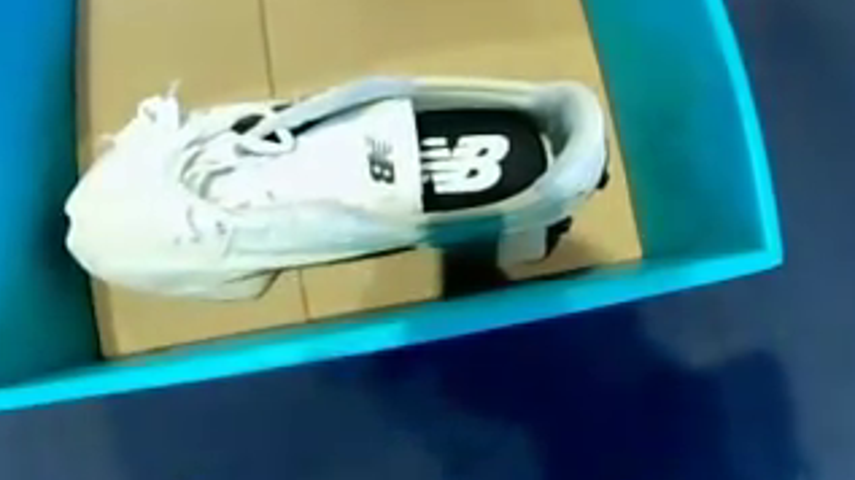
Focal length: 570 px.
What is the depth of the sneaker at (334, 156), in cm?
25.1
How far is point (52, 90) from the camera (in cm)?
29.9
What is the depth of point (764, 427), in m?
0.347
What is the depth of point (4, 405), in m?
0.197
